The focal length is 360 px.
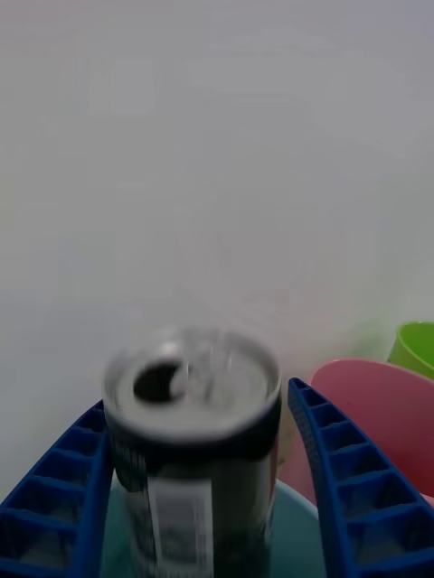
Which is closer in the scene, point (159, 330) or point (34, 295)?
point (34, 295)

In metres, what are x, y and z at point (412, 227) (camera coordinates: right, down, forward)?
(0.231, -0.075, 0.413)

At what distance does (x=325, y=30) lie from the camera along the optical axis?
247 millimetres

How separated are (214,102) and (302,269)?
0.549ft

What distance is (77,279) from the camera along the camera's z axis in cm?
21.5

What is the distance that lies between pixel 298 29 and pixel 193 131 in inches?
4.08

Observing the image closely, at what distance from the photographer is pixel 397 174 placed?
1.173 ft

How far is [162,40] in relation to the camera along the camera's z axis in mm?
192

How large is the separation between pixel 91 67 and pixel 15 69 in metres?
0.04

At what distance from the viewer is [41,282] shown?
204 mm

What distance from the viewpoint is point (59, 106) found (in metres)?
0.18

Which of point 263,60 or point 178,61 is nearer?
point 178,61

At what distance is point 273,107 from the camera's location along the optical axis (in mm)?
247

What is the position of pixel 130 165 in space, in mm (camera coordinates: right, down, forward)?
(-50, -73, 207)

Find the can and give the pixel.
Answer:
(189, 452)

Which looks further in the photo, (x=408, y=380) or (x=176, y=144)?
(x=408, y=380)

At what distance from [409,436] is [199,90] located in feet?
1.24

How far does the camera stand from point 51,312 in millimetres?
214
